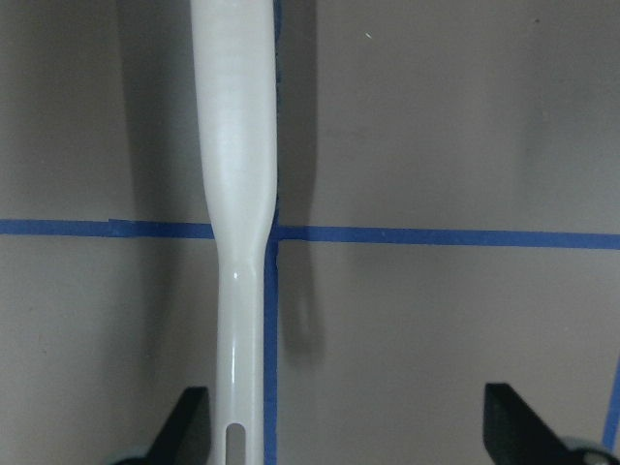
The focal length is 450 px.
The end effector reaches the white brush handle with its fingertips after moving 4.8 cm left, 14.6 cm up and 6.0 cm forward.
